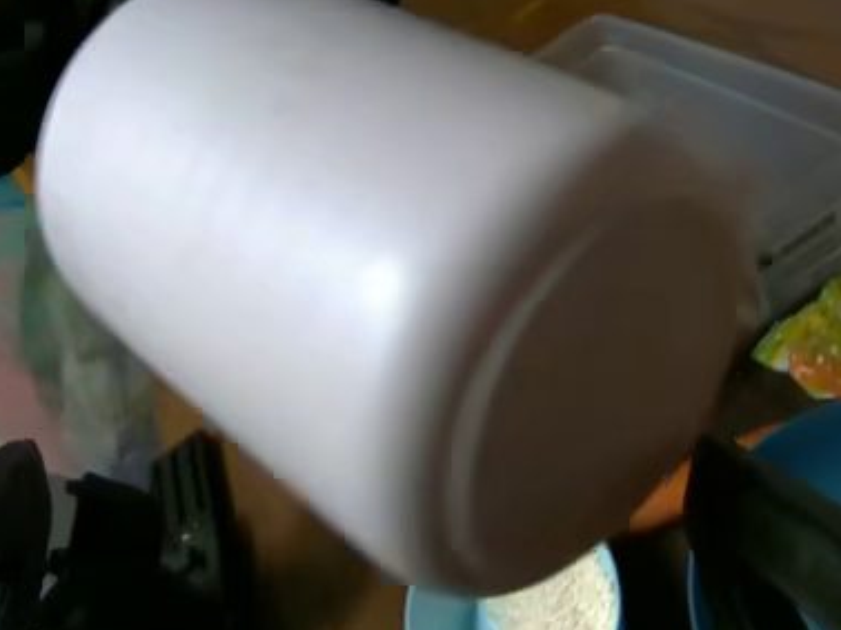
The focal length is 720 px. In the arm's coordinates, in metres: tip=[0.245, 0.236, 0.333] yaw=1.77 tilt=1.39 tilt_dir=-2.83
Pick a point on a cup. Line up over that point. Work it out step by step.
Cup: at (361, 261)
Where the gripper would land: (372, 500)
Error right in the image: about 0.020 m
Error up in the image: about -0.002 m
Image right, in the arm's axes = (cos(yaw), sin(yaw)) = (cos(1.77), sin(1.77)) = (-0.198, 0.980)
Image up, in the arm's axes = (-sin(yaw), cos(yaw)) = (-0.980, -0.198)
Move = error right * image right + error up * image up = 0.020 * (-0.198, 0.980) + (-0.002) * (-0.980, -0.198) = (-0.002, 0.020) m
Goal = tip + move = (0.245, 0.236) + (-0.002, 0.020) = (0.243, 0.256) m
Distance to move = sqrt((-0.002)^2 + 0.020^2) = 0.02010 m
Lined up to begin with (within 0.02 m)? 0.02010 >= 0.02, so no
